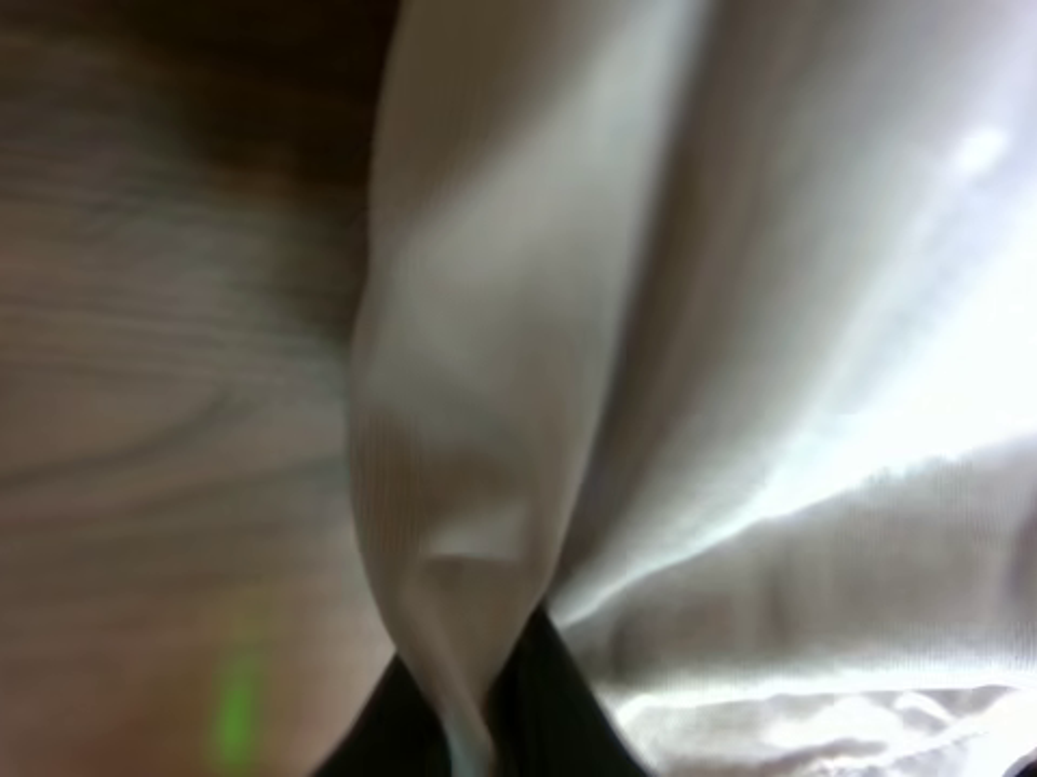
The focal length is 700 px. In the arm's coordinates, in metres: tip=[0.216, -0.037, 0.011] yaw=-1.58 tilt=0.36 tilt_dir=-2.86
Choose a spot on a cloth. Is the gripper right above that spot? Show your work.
Cloth: pixel (763, 419)
Going straight down, the gripper lands at: (471, 497)
Offset right in the picture ≈ 0.039 m
Offset up in the picture ≈ 0.022 m
Picture right, in the arm's axes = (cos(yaw), sin(yaw)) = (cos(-1.58), sin(-1.58)) = (-0.009, -1.000)
Picture up, in the arm's axes = (-sin(yaw), cos(yaw)) = (1.000, -0.009)
Move = offset right × picture right + offset up × picture up = 0.039 × (-0.009, -1.000) + 0.022 × (1.000, -0.009) = (0.022, -0.039) m
Goal = tip + move = (0.216, -0.037) + (0.022, -0.039) = (0.238, -0.076) m
Distance to move = √(0.022² + (-0.039)²) = 0.045 m
Lined up (within 0.02 m)? 0.045 ≥ 0.02, so no
